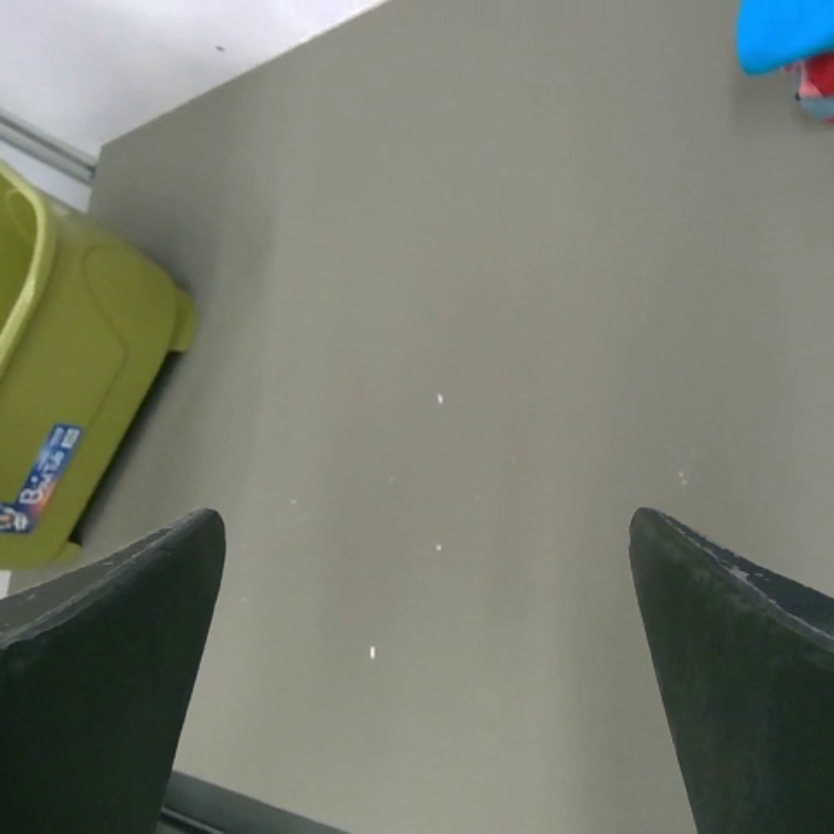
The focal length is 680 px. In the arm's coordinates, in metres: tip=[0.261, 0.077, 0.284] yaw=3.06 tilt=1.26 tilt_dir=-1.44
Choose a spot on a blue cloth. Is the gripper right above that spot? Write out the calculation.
Blue cloth: at (781, 33)
Spot straight below the gripper: (710, 595)
Error right in the image ~ 0.084 m
Error up in the image ~ 0.258 m
Image right, in the arm's axes = (cos(yaw), sin(yaw)) = (cos(3.06), sin(3.06)) = (-0.997, 0.082)
Image up, in the arm's axes = (-sin(yaw), cos(yaw)) = (-0.082, -0.997)
Move = error right * image right + error up * image up = 0.084 * (-0.997, 0.082) + 0.258 * (-0.082, -0.997) = (-0.105, -0.250) m
New position = tip + move = (0.261, 0.077) + (-0.105, -0.250) = (0.156, -0.173) m
Distance to move = sqrt((-0.105)**2 + (-0.250)**2) = 0.271 m
Lined up (within 0.02 m)? 0.271 >= 0.02, so no
